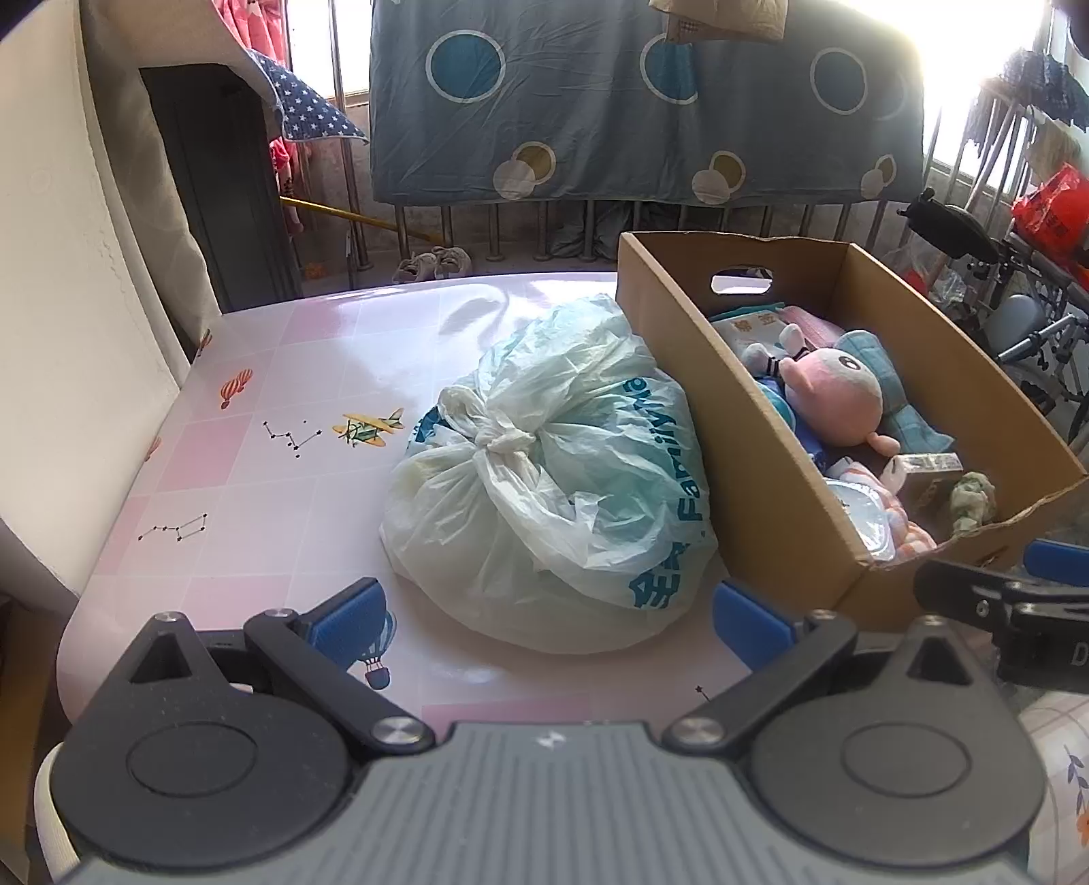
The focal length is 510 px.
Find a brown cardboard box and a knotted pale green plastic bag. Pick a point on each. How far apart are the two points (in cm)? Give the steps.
Brown cardboard box: pixel (749, 436), depth ≈ 27.1 cm
Knotted pale green plastic bag: pixel (551, 476), depth ≈ 29.6 cm
Difference across the image ≈ 11.4 cm
Depth difference = 29.6 − 27.1 = 2.5 cm
Total distance = √(difference across the image² + depth difference²) = √(11.4² + 2.5²) = 11.7 cm
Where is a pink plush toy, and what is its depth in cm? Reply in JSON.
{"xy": [840, 399], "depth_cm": 35.6}
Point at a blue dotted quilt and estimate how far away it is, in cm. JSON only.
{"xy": [640, 102], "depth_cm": 113.5}
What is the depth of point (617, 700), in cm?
27.1
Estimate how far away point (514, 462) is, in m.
0.295
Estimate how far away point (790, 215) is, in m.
1.418
